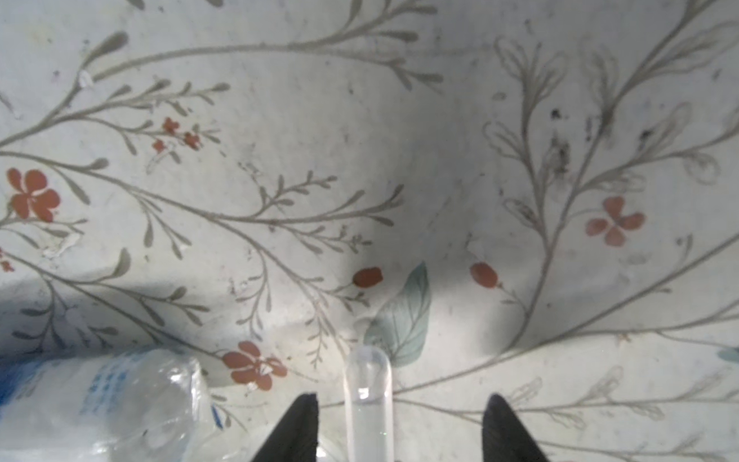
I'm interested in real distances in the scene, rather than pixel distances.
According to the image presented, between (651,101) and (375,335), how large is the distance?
0.087m

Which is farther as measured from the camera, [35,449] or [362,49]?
[35,449]

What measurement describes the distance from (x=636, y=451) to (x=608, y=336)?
1.65 inches

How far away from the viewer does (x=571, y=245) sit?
0.090 metres

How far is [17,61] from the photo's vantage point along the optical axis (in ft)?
0.314

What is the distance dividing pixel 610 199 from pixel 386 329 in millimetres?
66

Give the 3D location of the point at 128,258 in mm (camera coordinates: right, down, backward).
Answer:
(-68, 7, -115)

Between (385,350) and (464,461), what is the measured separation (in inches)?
1.88

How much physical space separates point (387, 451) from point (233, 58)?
11.9 cm

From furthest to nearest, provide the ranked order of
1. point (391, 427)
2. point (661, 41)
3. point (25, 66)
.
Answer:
point (391, 427)
point (25, 66)
point (661, 41)

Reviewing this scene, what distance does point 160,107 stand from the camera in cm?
9.4

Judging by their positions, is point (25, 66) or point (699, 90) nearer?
point (699, 90)

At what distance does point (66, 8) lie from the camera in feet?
0.289

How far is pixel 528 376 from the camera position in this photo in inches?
4.26

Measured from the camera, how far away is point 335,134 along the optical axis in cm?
8.9

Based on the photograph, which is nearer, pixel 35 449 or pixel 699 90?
pixel 699 90

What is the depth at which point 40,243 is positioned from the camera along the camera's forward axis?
0.118 metres

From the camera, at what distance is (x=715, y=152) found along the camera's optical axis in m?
0.075

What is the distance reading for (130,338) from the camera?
12.8 centimetres

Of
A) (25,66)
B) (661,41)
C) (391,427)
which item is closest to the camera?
(661,41)

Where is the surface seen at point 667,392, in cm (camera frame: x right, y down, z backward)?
(8.3, 4.2, -10.2)

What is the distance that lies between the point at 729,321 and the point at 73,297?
0.604 ft

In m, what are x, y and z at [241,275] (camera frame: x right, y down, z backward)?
(-0.035, 0.011, -0.111)
